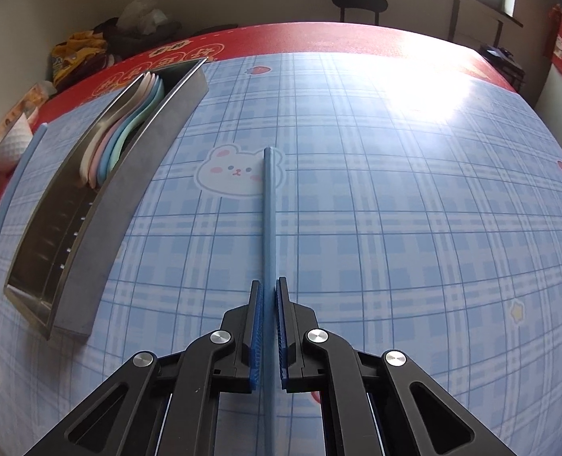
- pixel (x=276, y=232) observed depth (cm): 15
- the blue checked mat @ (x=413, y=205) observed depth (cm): 15
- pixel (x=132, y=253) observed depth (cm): 15
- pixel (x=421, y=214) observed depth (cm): 14
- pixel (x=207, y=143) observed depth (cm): 19
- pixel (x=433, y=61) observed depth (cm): 27
